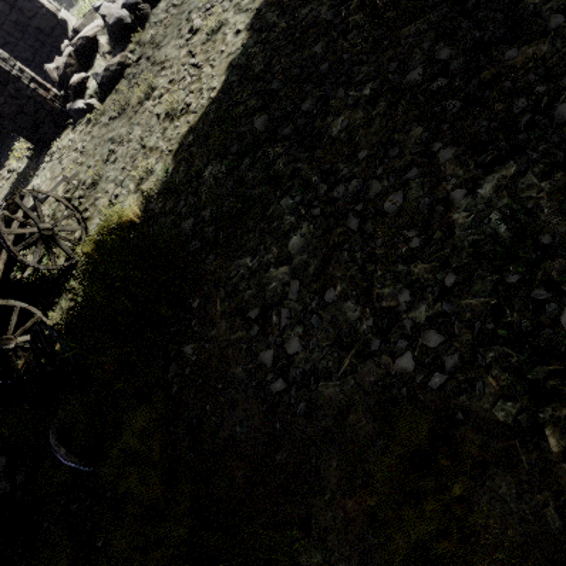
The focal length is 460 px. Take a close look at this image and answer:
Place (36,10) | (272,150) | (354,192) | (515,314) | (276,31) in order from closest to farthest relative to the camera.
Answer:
(515,314) → (354,192) → (272,150) → (276,31) → (36,10)

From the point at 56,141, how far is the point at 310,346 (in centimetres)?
979

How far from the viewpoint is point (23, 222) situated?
7204 mm

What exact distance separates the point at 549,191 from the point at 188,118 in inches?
223

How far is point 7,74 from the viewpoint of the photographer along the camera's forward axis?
10.6 metres

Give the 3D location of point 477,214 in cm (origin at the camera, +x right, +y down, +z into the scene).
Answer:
(145, -49, 329)

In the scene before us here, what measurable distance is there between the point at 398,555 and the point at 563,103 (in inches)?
129

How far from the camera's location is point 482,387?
2652 millimetres

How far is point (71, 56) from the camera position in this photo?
11005 millimetres

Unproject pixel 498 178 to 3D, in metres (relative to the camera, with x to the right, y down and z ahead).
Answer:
(1.62, -0.76, 3.32)

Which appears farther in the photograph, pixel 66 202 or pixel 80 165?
pixel 80 165

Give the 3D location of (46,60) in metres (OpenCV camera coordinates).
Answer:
(-6.02, -5.66, 13.49)

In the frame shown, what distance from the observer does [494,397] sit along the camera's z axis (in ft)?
8.49

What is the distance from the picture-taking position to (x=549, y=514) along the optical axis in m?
2.11

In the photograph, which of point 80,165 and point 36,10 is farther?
point 36,10

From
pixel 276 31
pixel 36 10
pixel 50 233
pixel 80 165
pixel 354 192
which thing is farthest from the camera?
pixel 36 10

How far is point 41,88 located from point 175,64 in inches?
151

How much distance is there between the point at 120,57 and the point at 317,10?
5.55 m

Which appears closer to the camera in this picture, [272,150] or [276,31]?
[272,150]

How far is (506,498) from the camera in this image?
2281 millimetres

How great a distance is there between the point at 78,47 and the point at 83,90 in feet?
3.11

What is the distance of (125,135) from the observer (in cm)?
877

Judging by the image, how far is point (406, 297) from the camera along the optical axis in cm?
336
